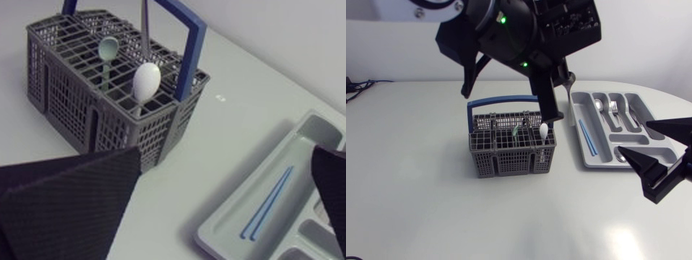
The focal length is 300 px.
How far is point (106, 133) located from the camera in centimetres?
32.4

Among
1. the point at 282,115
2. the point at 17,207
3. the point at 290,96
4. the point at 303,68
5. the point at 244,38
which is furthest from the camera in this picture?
the point at 244,38

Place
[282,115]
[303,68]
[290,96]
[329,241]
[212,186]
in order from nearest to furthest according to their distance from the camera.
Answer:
[329,241] → [212,186] → [282,115] → [290,96] → [303,68]

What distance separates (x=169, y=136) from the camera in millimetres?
361

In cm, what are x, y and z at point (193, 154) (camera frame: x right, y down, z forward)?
(3.0, 3.7, 44.2)

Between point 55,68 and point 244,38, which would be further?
point 244,38

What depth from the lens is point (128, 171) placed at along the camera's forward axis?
99mm

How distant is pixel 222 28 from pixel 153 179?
0.579 meters

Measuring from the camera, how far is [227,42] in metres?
0.785

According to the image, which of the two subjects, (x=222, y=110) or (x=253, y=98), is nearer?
(x=222, y=110)

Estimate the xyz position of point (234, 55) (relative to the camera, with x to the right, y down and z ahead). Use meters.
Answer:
(0.156, -0.190, 0.731)

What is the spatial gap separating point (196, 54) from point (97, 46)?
0.141 meters

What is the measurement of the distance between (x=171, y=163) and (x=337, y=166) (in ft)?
1.127

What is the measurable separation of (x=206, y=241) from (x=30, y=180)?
278 millimetres

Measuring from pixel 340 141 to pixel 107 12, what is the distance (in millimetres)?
454

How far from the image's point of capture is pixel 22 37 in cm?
52.8

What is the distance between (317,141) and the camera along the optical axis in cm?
52.7

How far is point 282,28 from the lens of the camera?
0.698m

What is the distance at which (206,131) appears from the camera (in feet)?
1.604

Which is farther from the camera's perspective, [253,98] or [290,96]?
[290,96]

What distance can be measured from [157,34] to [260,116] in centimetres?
32.7

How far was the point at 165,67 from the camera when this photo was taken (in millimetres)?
363

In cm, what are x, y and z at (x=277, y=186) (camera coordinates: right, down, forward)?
(15.4, 8.9, 42.7)
